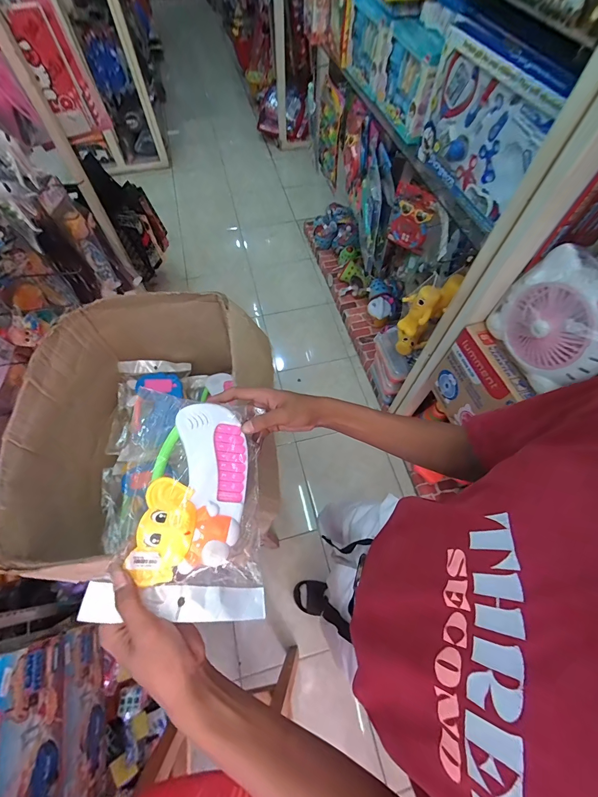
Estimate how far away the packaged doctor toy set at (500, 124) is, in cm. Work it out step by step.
Endpoints: (462, 17), (488, 230)
Actual size ≈ 50.4 cm
Size in pixels = √((488 − 462)² + (230 − 17)²) = 215 px
Focal length ≈ 330 px
Depth = focal length × actual size ÷ size in pixels = 330 × 50.4 ÷ 215 = 77.4 cm
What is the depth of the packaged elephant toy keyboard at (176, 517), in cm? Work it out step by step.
Endpoints: (185, 404), (185, 623)
Actual size ≈ 24.7 cm
Size in pixels = 623 − 404 = 219 px
Depth = focal length × actual size ÷ size in pixels = 330 × 24.7 ÷ 219 = 37.2 cm
